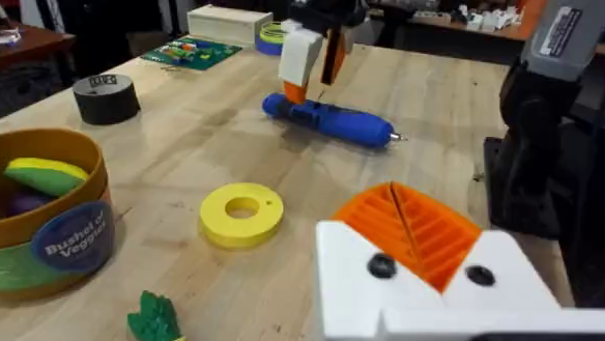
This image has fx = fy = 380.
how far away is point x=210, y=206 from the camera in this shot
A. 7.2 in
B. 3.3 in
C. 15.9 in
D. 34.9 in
C.
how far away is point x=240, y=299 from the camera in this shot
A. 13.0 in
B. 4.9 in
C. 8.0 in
A.
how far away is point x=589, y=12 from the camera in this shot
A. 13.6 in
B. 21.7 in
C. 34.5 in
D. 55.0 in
A.
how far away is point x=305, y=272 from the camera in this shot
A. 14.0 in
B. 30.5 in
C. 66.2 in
A.
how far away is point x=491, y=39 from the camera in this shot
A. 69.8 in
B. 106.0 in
A.
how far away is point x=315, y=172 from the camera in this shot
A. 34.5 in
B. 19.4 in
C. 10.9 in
B.
